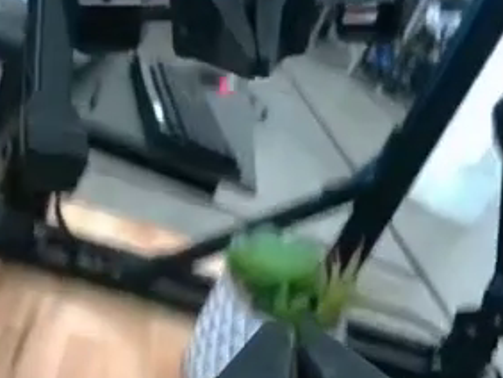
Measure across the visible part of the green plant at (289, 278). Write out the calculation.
Physical span ~ 11.8 cm
Opposite edges: (227, 258), (352, 299)
Span in pixels = sqrt((352 - 227)**2 + (299 - 258)**2) = 132 px
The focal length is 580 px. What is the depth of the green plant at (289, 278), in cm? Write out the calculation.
Distance from the camera = focal length * physical span / span in pixels = 580 * 11.8 / 132 = 51.8 cm
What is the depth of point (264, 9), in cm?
23.7
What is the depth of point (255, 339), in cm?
9.7
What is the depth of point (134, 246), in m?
0.704
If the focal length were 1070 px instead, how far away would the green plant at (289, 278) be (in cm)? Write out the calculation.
Distance from the camera = focal length * physical span / span in pixels = 1070 * 11.8 / 132 = 95.7 cm
